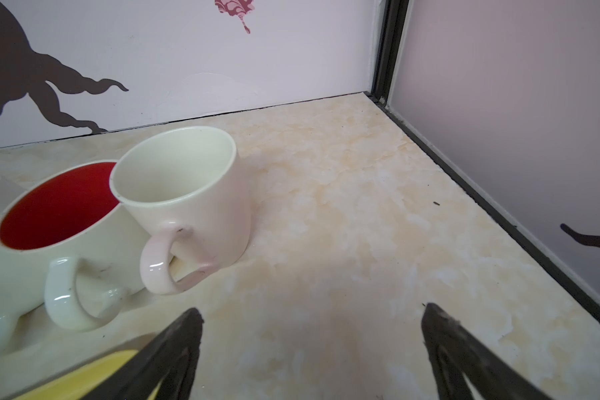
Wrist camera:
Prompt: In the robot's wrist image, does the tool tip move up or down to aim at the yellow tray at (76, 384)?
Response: down

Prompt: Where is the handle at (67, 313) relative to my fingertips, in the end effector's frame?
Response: 15.1 centimetres to the left, then 3.5 centimetres down, then 2.8 centimetres forward

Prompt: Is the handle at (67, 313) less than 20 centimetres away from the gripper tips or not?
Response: yes

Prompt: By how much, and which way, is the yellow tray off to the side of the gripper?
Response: 16.0 centimetres to the left

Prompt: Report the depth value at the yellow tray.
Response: about 15.2 centimetres

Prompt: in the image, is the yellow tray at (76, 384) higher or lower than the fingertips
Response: lower

